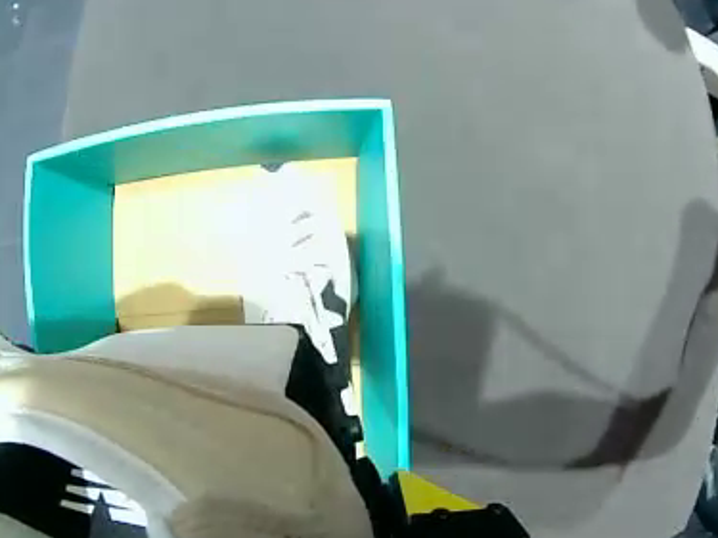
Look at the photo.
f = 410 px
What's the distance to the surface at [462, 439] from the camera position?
Approx. 42.7 centimetres
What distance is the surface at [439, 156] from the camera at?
Approx. 42.4 centimetres
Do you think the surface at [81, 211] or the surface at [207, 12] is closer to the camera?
The surface at [81, 211]
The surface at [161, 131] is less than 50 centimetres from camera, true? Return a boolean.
True
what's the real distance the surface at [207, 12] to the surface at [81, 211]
Approx. 27.7 centimetres
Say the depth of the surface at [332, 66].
Approx. 41.2 centimetres
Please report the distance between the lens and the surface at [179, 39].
Approx. 39.3 centimetres
